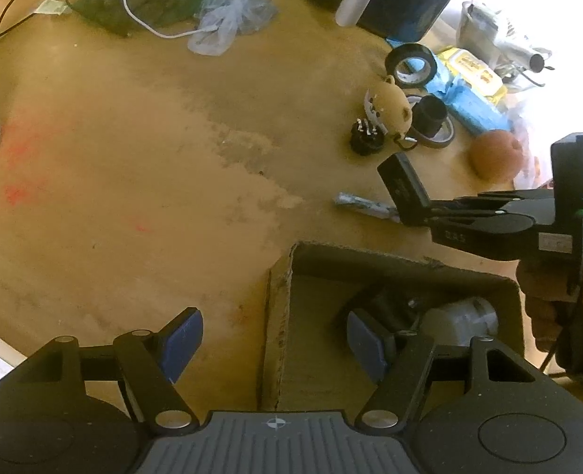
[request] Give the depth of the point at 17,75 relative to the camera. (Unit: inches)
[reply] Approx. 10.7 inches.
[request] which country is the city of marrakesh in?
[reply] marrakesh is in morocco.
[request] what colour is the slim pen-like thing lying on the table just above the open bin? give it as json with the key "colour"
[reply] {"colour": "blue"}
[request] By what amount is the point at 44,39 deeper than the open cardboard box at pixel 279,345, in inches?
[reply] Approx. 3.5 inches.
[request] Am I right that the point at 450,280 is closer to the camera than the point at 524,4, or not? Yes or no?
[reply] Yes.
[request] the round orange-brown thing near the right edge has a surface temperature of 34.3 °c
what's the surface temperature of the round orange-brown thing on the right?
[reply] its surface temperature is 34.3 °c.
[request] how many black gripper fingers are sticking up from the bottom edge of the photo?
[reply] there are two gripper fingers at the bottom edge.
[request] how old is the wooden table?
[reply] can't tell from the photo
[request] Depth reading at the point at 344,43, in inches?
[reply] Approx. 17.9 inches.
